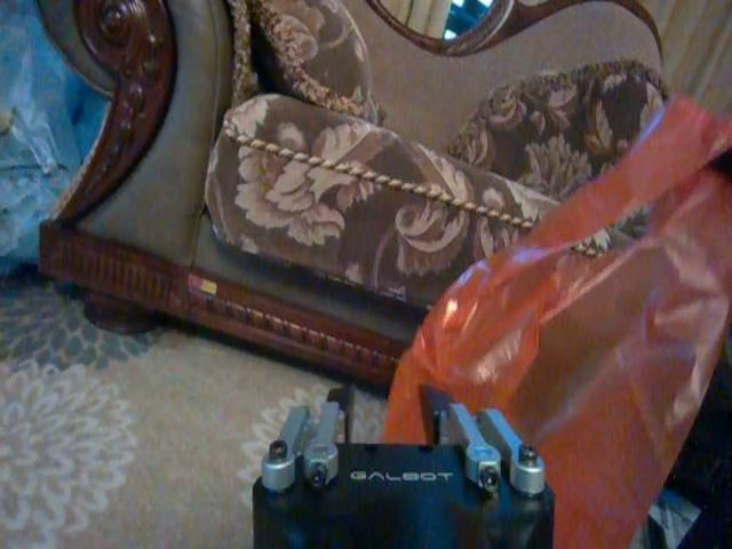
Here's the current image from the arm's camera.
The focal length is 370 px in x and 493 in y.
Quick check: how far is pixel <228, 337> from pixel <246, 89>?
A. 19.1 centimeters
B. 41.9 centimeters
B
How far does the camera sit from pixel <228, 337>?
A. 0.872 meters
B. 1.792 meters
A
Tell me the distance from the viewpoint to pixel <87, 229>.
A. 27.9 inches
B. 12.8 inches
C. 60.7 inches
A
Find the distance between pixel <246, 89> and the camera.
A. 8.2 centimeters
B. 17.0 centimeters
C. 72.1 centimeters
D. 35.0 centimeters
C
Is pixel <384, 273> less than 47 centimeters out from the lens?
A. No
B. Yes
A
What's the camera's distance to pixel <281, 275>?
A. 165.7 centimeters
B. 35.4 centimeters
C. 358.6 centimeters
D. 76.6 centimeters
D
